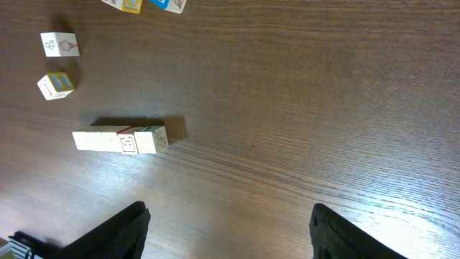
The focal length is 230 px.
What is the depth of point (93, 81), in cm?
34.4
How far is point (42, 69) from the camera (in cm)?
37.7
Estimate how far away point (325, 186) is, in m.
0.264
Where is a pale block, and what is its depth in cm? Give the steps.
Position in the image: (60, 42)
Edge pixels: (60, 32), (60, 56)
Apparent size = 56 - 32 = 24 px
Actual size: about 3.1 cm
Depth = focal length * actual size / apparent size = 230 * 3.1 / 24 = 29.7 cm
